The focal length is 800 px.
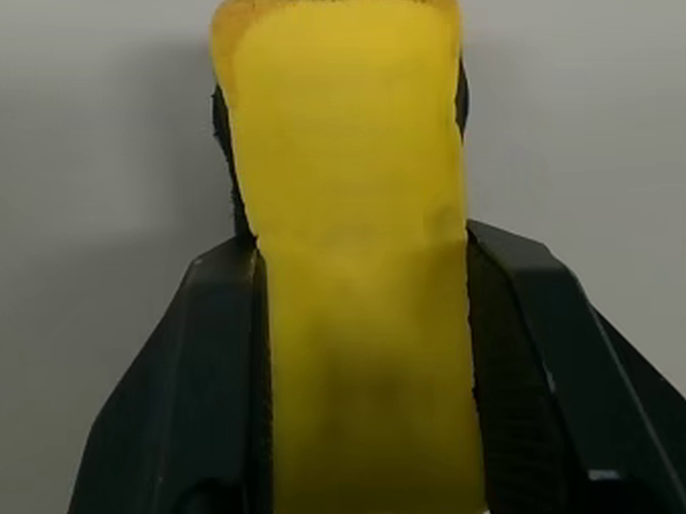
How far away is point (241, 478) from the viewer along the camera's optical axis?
6.3 centimetres

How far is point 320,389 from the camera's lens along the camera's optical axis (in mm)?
90

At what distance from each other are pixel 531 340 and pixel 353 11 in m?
0.048

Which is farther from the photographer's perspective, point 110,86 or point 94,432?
point 110,86

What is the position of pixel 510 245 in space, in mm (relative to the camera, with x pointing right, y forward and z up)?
(18, 90, 1)

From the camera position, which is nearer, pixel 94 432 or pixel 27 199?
pixel 94 432

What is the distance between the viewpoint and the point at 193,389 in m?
0.068

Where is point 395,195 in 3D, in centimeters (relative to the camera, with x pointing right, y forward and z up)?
(0.6, 9.5, 0.7)

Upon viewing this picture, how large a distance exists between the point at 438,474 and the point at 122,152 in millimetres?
70

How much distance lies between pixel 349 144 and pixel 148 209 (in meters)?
0.041

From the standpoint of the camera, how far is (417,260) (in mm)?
94

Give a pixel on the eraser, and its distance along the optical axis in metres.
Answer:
[355, 209], 0.094 metres

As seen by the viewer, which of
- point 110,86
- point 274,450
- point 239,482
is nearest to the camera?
point 239,482

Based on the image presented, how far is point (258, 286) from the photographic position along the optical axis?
0.086 m

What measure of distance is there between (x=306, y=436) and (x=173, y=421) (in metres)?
0.027

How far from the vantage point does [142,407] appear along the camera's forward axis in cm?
6.8

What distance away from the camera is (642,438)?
67 millimetres

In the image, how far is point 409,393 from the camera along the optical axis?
0.299ft
